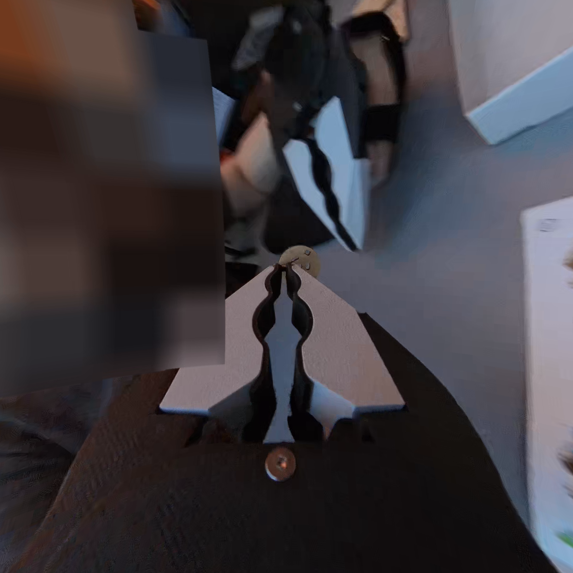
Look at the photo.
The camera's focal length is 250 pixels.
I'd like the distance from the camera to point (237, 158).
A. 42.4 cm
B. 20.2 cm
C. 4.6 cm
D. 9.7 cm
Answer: A.
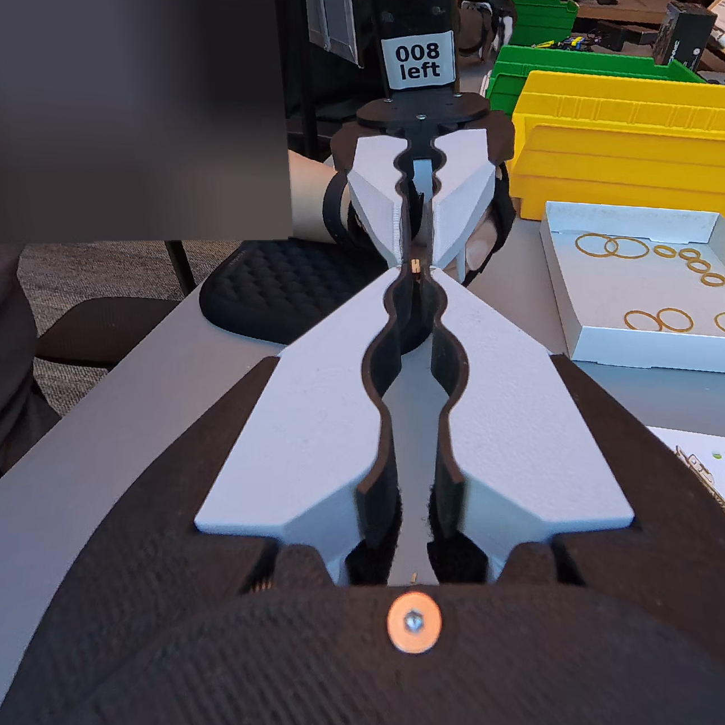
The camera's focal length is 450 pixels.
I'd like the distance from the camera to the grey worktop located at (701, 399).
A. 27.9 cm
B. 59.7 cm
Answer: A.
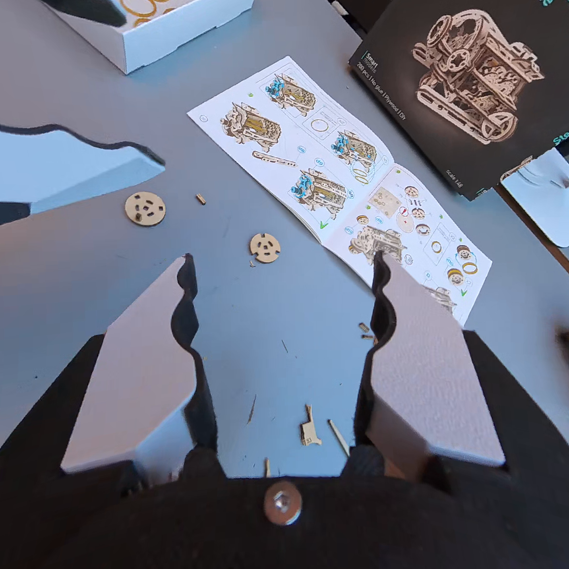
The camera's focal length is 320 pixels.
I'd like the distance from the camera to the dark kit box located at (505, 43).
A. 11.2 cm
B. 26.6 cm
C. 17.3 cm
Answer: B.
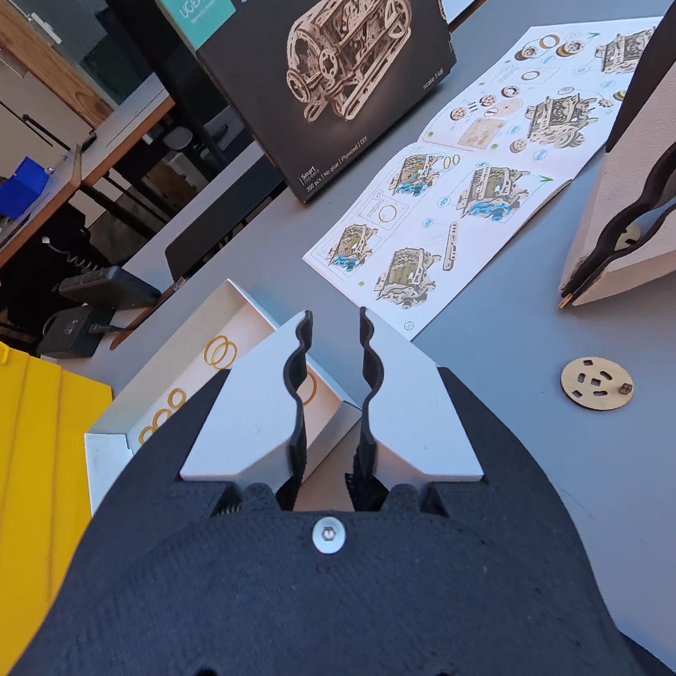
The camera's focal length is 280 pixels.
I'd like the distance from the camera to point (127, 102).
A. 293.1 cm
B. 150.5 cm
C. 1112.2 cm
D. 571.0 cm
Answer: B.
